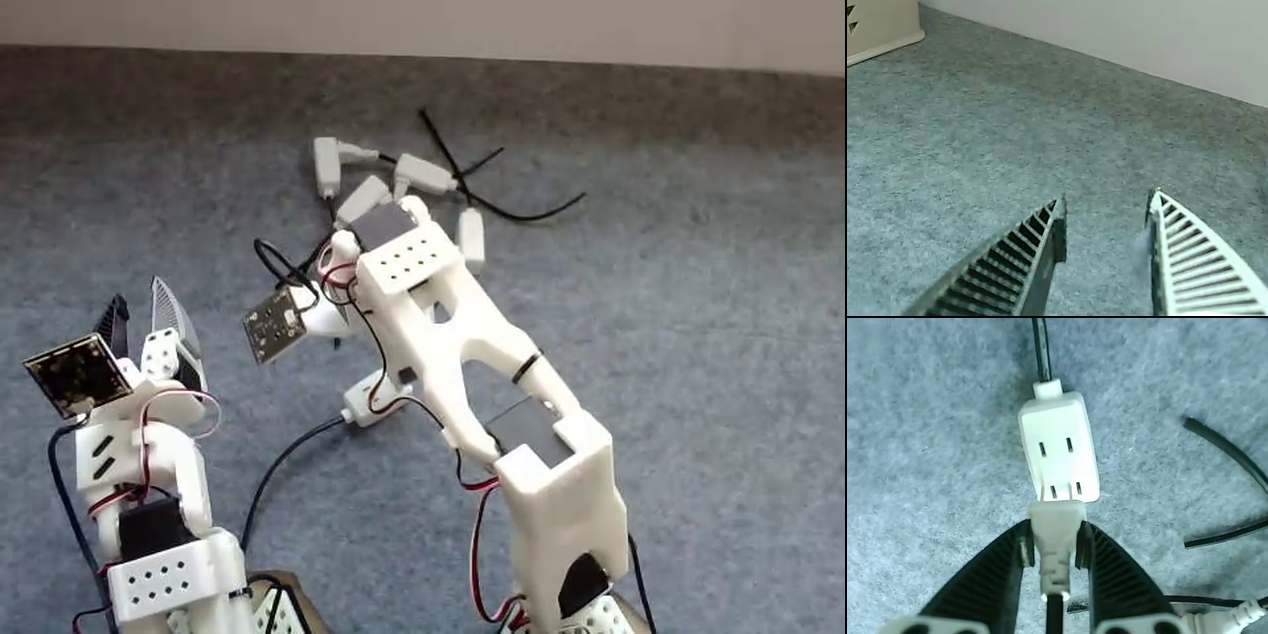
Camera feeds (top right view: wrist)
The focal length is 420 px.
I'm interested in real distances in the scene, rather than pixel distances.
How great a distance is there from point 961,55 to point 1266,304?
45.9cm

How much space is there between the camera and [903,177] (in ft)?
1.032

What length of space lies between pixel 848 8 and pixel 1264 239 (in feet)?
1.347

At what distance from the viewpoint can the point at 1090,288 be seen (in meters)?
0.248

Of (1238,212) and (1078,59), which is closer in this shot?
(1238,212)

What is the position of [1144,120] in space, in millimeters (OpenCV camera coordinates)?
(84, -36, 399)

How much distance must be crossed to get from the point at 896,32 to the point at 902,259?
0.292m

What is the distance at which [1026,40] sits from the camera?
542 millimetres

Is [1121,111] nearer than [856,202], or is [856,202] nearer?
[856,202]

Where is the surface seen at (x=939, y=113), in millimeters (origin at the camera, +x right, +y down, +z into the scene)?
(-106, -40, 386)

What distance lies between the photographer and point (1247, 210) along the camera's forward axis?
305mm

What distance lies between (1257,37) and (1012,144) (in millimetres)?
277

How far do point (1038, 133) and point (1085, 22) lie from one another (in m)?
0.193

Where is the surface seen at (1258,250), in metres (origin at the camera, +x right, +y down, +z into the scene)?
(0.134, 0.062, 0.275)

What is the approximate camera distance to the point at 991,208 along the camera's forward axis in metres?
0.296

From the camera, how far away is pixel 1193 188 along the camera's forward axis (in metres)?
0.322

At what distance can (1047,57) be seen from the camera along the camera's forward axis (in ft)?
1.650

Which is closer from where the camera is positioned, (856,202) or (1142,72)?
(856,202)

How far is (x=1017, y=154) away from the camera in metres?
0.346

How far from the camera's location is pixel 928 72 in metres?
0.449

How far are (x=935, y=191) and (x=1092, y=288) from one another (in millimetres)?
133
